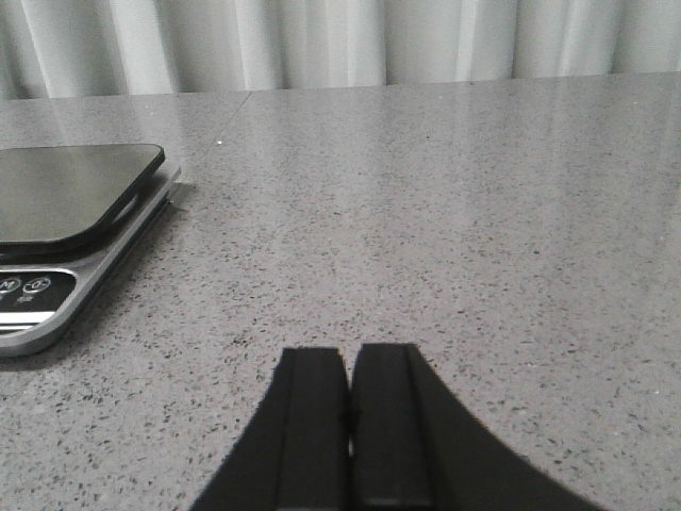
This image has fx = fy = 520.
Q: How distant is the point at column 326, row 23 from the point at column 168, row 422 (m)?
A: 0.569
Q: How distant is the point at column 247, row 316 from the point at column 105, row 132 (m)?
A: 0.378
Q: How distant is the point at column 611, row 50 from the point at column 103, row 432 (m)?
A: 0.687
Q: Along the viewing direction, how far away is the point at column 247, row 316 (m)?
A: 0.255
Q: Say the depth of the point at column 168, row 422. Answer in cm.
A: 20.0
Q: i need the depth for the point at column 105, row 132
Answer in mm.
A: 542
